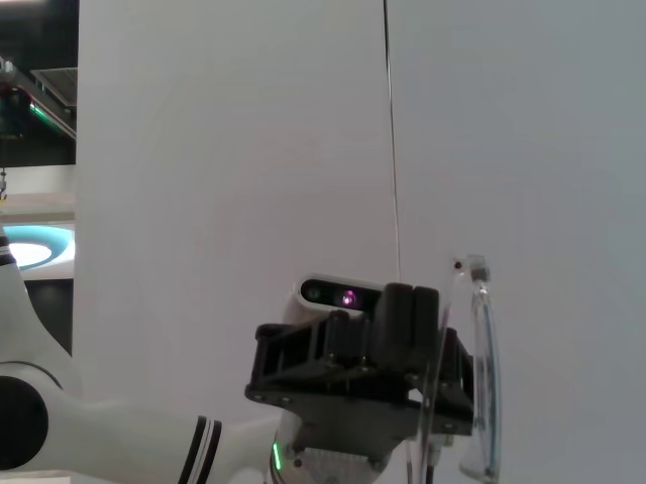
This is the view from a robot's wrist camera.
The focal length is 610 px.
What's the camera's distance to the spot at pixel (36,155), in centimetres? 280.6 centimetres
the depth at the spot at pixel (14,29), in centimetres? 238.5 centimetres
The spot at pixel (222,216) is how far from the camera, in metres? 0.738 metres
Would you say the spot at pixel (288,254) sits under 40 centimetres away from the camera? no
